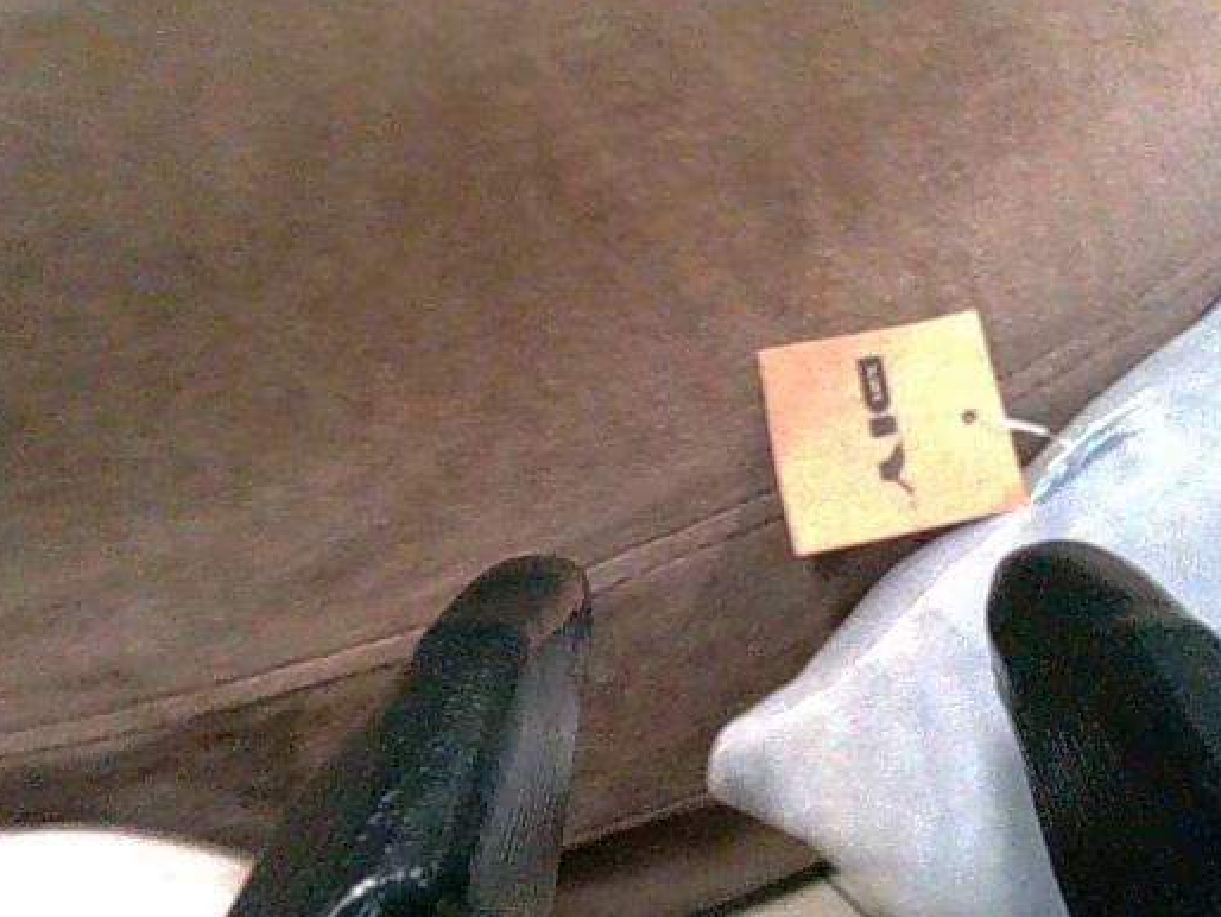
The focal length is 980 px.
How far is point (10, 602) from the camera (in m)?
0.183
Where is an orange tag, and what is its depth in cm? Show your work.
Location: (884, 419)
Opposite edges: (772, 455), (1000, 407)
Size in pixels = √((1000 − 772)² + (455 − 407)²) = 233 px
Physical size ≈ 4.5 cm
Distance = focal length × physical size / size in pixels = 980 × 4.5 / 233 = 18.9 cm
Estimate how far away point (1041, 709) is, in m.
0.092
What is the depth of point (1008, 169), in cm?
20.1
